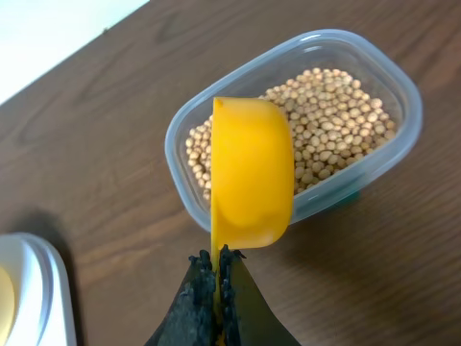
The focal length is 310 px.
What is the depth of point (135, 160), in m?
0.34
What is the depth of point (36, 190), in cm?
38.0
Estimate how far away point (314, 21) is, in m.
0.33
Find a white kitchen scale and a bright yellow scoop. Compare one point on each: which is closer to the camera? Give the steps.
White kitchen scale: pixel (20, 251), depth ≈ 29.1 cm
Bright yellow scoop: pixel (253, 161), depth ≈ 10.8 cm
Compare the depths: 10.8 < 29.1
Closer: bright yellow scoop
